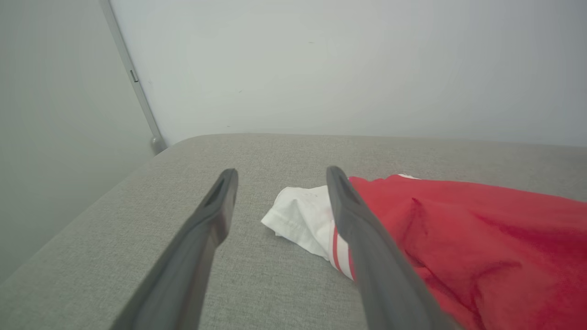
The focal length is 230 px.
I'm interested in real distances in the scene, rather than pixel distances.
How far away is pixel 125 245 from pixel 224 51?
52.4 cm

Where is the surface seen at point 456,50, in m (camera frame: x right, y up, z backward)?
(0.365, 0.242, -0.487)

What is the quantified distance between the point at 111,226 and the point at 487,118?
783mm

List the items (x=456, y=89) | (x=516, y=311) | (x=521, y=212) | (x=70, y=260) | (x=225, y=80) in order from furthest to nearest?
(x=225, y=80), (x=456, y=89), (x=70, y=260), (x=521, y=212), (x=516, y=311)

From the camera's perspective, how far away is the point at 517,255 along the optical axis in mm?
150

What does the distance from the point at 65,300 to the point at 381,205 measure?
32.4 centimetres

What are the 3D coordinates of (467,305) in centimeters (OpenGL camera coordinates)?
(12.8, -10.8, -15.7)

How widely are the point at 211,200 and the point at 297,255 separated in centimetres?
15.6

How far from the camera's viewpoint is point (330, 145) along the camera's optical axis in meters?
0.41

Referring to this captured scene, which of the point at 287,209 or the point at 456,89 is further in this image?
the point at 456,89

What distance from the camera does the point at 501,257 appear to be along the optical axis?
5.76 inches

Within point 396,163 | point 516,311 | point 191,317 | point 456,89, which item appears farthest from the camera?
point 456,89

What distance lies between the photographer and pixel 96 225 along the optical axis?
28.1cm

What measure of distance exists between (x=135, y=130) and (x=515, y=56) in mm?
1033

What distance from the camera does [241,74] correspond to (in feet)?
2.04

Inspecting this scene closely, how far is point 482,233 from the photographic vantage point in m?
0.17

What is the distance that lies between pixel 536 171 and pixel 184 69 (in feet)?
2.62

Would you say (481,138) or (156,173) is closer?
(156,173)

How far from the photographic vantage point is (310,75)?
0.58 m

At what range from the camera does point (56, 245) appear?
0.854 ft

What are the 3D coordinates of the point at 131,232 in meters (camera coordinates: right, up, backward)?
(-0.191, -0.089, -0.261)

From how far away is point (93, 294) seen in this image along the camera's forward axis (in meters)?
0.20

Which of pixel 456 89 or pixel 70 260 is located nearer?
pixel 70 260
